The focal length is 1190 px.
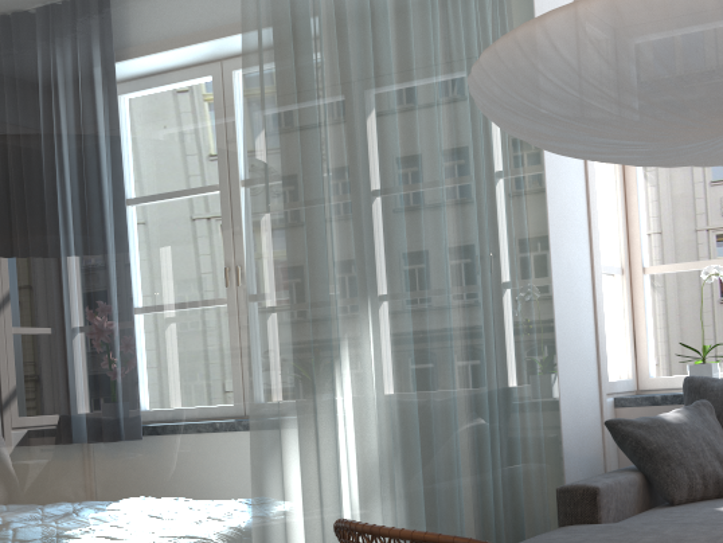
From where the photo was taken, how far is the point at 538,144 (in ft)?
9.94

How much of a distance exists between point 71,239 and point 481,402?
1.85 metres

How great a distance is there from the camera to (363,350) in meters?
3.29

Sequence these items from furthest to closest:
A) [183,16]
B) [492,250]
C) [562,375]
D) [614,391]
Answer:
[614,391], [562,375], [492,250], [183,16]

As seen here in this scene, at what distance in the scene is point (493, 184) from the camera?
13.6ft

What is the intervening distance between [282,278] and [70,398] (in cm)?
79

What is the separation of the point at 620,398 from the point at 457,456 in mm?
1535

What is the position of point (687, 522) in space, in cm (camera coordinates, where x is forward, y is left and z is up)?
(353, -100, -77)

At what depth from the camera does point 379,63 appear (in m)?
3.54

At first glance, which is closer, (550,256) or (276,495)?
(276,495)

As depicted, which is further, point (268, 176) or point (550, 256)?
point (550, 256)

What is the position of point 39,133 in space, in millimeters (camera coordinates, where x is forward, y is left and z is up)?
(2360, 608, 257)

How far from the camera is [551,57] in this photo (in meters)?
2.45

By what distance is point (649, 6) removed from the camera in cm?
224

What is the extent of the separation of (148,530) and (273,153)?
102 cm

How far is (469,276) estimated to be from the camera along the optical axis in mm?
3920

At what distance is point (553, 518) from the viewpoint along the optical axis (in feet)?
14.2

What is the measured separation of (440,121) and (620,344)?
59.1 ft

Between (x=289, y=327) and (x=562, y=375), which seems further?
(x=562, y=375)

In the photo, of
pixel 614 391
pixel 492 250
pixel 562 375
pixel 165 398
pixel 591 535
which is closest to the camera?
pixel 165 398

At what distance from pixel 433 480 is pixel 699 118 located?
148 cm

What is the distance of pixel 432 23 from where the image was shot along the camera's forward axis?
152 inches

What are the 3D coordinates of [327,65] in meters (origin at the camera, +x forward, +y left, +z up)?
(3.29, 0.09, 0.55)
